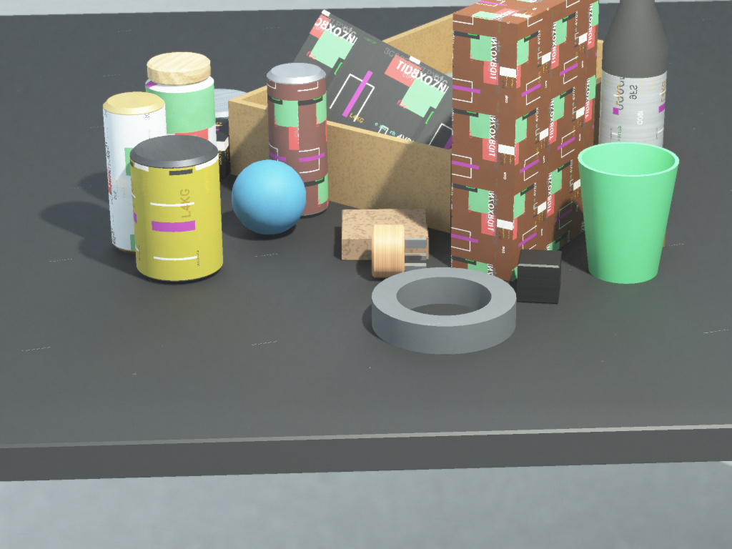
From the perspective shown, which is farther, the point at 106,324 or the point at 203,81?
the point at 203,81

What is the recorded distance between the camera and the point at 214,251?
1.60 meters

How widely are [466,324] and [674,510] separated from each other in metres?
1.40

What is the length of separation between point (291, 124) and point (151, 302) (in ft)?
0.76

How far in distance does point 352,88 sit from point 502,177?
0.25m

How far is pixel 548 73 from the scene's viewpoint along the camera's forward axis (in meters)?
1.57

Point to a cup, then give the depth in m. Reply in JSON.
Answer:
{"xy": [625, 208], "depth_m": 1.556}

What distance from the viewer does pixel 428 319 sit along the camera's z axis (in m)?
1.47

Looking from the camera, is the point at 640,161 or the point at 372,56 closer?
the point at 640,161

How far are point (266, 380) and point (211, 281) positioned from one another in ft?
0.64

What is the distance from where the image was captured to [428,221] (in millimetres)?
1709

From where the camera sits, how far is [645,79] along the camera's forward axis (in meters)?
1.73

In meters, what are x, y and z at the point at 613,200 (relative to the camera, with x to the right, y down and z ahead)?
(0.203, -0.061, 1.555)

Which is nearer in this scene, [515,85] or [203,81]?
[515,85]

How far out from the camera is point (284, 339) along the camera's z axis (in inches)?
58.96

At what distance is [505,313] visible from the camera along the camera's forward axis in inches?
58.36

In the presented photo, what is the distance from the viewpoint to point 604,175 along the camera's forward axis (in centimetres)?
154.8

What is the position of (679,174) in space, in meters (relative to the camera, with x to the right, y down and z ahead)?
(0.302, -0.096, 1.829)

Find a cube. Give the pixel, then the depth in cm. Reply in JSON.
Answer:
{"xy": [539, 276], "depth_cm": 154.6}
